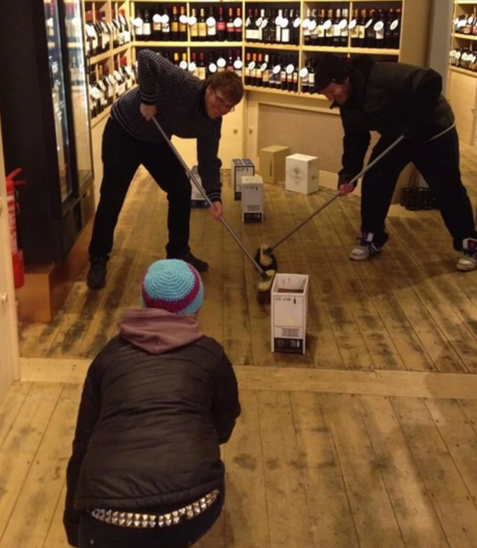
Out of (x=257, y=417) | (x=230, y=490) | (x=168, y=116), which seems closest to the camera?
(x=230, y=490)

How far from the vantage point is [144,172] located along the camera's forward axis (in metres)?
7.82

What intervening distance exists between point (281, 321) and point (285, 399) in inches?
19.5

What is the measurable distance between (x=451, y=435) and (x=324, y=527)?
0.81m

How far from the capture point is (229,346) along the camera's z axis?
3727mm

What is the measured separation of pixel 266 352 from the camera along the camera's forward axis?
3.66 m

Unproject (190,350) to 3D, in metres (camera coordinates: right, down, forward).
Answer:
(-0.12, 0.19, 1.79)

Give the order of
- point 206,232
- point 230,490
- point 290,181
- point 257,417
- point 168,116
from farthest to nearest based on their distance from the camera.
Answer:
point 290,181
point 206,232
point 168,116
point 257,417
point 230,490

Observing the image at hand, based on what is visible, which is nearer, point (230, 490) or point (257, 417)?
point (230, 490)

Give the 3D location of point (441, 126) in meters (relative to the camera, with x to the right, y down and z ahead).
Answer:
(1.27, -0.93, 4.62)

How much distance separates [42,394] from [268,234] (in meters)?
2.82

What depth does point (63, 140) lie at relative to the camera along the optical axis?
14.2ft

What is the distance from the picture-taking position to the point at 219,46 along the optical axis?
750 centimetres

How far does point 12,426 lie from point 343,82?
2.72m

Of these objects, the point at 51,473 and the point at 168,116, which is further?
the point at 168,116

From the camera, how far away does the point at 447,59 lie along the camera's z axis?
19.7 feet

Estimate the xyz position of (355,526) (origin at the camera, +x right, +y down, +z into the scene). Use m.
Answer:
(0.38, 0.82, 2.41)

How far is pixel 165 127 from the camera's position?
4.31m

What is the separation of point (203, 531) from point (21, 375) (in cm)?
187

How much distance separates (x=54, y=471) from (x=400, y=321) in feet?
7.01

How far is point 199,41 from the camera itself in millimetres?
7468

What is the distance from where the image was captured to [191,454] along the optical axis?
1.64 meters
